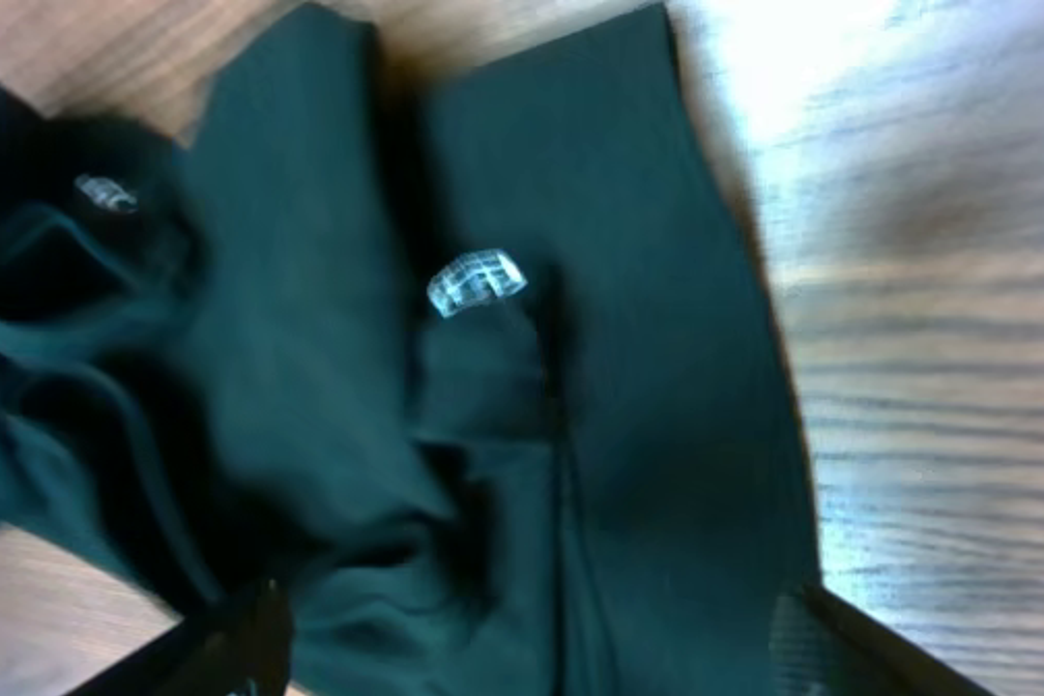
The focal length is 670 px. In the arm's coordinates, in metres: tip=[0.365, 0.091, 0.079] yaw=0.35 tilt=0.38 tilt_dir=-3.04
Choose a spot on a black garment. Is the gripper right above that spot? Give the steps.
Black garment: at (185, 392)
Going straight down, the gripper lands at: (643, 423)
Error right in the image ≈ -0.113 m
Error up in the image ≈ 0.001 m
Image right, in the arm's axes = (cos(yaw), sin(yaw)) = (cos(0.35), sin(0.35)) = (0.939, 0.343)
Image up, in the arm's axes = (-sin(yaw), cos(yaw)) = (-0.343, 0.939)
Move = error right * image right + error up * image up = -0.113 * (0.939, 0.343) + 0.001 * (-0.343, 0.939) = (-0.106, -0.038) m
Target = tip + move = (0.365, 0.091) + (-0.106, -0.038) = (0.259, 0.053) m
Distance to move = sqrt((-0.106)^2 + (-0.038)^2) = 0.113 m
Lined up (within 0.02 m)? 0.113 >= 0.02, so no
